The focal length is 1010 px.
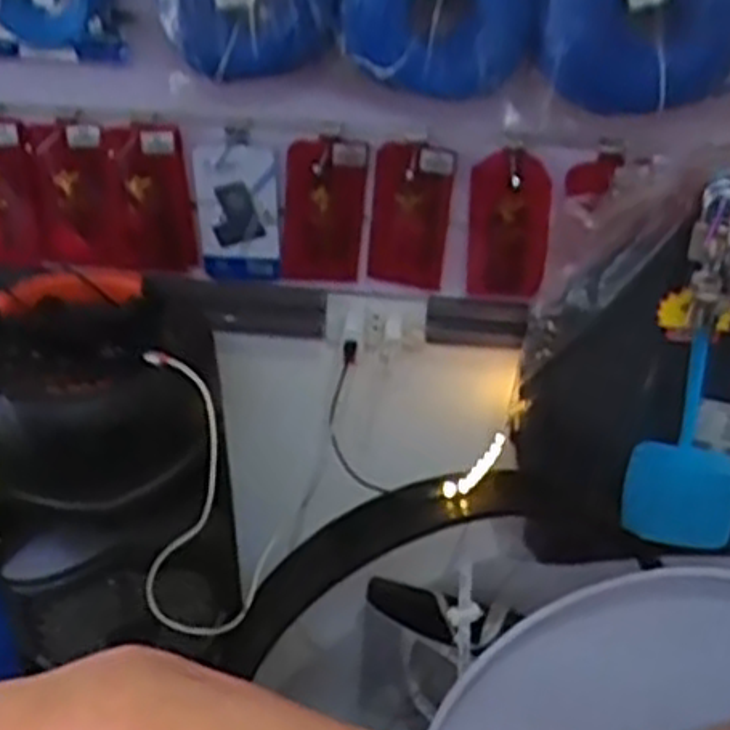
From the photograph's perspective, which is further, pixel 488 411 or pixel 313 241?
pixel 488 411

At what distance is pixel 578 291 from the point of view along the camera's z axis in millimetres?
993

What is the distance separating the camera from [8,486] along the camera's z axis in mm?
923

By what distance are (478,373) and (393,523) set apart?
0.22 m

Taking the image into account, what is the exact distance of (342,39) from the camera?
0.85 meters

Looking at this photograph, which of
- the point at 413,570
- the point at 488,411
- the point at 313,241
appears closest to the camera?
the point at 313,241

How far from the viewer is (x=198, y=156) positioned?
39.34 inches

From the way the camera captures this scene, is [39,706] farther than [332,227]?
No

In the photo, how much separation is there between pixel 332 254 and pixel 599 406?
1.086 feet

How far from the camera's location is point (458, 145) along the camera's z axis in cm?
94.8

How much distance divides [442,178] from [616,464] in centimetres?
38.7

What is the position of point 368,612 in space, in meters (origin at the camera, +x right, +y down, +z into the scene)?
(0.005, 0.346, 1.398)

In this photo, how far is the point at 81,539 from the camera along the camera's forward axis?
1003 mm

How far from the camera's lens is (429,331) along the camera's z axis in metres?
1.13

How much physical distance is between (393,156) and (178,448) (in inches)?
13.66

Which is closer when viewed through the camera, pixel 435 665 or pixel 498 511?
pixel 498 511

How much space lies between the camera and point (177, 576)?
1.04 meters

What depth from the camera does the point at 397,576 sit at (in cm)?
140.0

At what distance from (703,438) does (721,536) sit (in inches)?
5.28

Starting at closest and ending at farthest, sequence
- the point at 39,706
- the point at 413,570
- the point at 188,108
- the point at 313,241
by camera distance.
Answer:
1. the point at 39,706
2. the point at 188,108
3. the point at 313,241
4. the point at 413,570

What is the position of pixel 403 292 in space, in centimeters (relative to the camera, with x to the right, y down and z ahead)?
(4.2, -7.8, 108.7)

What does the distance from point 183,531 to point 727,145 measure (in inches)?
24.98

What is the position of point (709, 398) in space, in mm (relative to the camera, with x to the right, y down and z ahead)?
(383, 37, 1112)
